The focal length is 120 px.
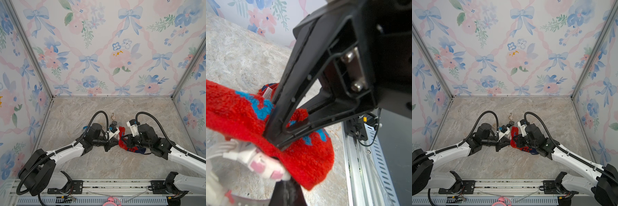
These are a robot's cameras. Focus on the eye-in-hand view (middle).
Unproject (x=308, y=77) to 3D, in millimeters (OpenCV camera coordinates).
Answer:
(-1, -13, 65)

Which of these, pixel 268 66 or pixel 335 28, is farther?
pixel 268 66

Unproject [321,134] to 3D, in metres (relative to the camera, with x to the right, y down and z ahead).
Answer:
(0.008, 0.021, 0.086)

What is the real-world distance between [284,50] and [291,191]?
53.4 cm

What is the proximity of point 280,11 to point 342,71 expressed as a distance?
1.936 feet

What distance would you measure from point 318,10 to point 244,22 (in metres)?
0.635

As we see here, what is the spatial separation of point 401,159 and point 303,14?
615 millimetres

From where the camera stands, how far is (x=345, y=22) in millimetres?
60

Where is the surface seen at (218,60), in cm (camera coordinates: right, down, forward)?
(-28.2, -12.5, 31.4)

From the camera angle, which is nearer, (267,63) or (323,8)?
(323,8)

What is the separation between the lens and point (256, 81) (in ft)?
1.090

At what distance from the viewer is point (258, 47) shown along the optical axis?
0.447m

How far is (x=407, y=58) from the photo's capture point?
6.6cm

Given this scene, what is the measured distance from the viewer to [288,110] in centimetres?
7.2

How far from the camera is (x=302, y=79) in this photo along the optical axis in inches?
2.57

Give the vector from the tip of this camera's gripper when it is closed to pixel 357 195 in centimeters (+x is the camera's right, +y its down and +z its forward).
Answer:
(12.0, 13.5, 17.6)

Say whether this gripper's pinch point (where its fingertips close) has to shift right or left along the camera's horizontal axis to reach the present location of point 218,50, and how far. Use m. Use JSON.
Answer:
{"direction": "left", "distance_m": 0.286}

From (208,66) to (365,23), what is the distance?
1.281 ft

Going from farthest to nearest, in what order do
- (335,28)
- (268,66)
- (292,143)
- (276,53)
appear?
(276,53), (268,66), (292,143), (335,28)

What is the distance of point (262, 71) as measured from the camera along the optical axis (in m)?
0.370

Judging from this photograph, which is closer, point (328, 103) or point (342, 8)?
point (342, 8)

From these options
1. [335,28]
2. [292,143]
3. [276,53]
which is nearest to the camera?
[335,28]

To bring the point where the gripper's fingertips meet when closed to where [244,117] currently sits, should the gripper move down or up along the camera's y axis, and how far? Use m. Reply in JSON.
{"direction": "up", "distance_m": 0.044}

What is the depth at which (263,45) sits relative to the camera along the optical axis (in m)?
0.469

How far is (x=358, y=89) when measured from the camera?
81 millimetres

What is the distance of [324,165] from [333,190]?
0.211m

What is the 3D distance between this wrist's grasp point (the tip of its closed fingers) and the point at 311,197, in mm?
174
